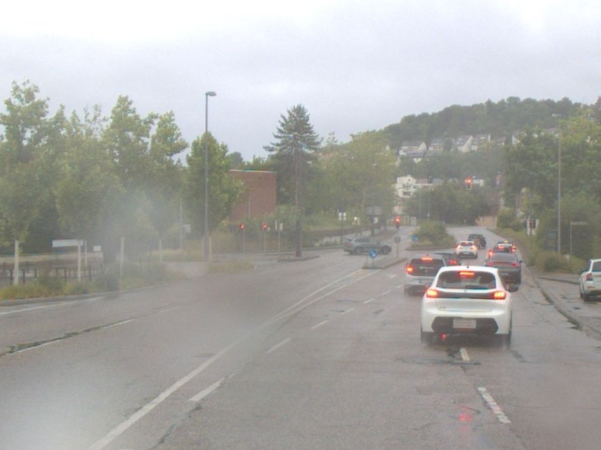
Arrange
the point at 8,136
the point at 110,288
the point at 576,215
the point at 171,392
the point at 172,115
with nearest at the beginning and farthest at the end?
1. the point at 171,392
2. the point at 8,136
3. the point at 110,288
4. the point at 172,115
5. the point at 576,215

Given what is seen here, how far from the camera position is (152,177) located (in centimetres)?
4484

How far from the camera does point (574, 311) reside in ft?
99.7

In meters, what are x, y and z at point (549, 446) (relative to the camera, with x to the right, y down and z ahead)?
(2.11, 1.79, 8.88)

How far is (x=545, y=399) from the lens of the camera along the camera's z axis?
1176cm

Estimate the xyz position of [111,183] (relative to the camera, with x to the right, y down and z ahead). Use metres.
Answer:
(-6.95, -1.45, 39.69)

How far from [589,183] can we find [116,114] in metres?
45.0

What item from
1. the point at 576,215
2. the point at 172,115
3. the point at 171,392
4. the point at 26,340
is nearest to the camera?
the point at 171,392

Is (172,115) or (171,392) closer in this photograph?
(171,392)

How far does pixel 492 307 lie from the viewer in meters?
19.0

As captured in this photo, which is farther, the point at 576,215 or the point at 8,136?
the point at 576,215

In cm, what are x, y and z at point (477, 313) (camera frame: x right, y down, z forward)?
(318, 151, 1891)

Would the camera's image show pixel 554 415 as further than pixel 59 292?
No

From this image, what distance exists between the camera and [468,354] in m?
17.3

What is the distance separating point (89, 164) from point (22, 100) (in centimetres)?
525

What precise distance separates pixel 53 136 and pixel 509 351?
20.8 m

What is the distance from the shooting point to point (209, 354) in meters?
16.5

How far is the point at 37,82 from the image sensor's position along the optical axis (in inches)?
1363

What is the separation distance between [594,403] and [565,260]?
177ft

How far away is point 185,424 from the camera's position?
32.0 feet

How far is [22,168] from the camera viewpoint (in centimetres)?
3368

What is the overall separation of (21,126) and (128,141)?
1030cm

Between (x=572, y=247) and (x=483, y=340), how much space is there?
54.9 meters
